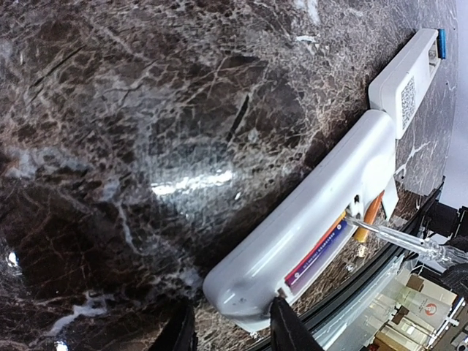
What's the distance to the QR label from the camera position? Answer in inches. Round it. about 5 in
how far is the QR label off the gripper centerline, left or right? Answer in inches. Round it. 4 in to the right
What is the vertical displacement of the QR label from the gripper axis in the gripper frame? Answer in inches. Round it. 3 in up
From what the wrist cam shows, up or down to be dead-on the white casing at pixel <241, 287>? up
